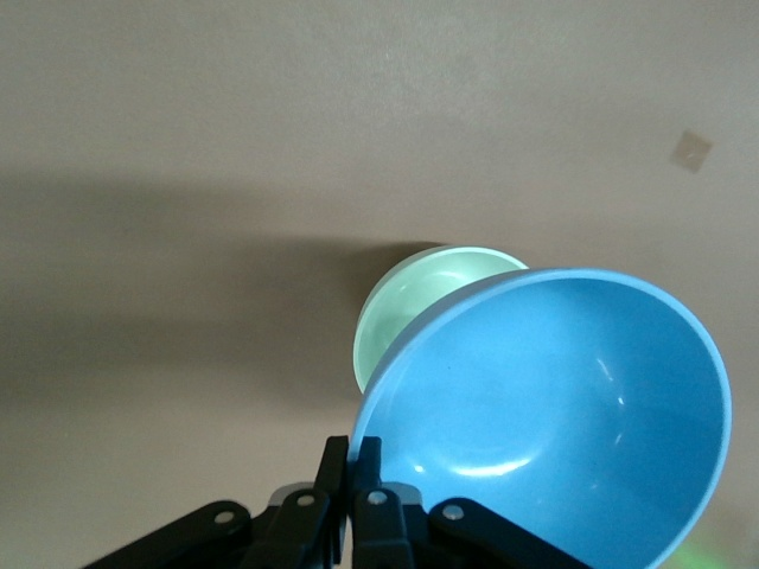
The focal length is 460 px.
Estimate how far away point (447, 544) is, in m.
0.104
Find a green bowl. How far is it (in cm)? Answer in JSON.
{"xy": [439, 272], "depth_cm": 30.0}
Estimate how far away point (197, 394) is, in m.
0.332
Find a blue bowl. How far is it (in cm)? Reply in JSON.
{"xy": [557, 397], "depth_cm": 18.6}
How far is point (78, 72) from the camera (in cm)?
25.0
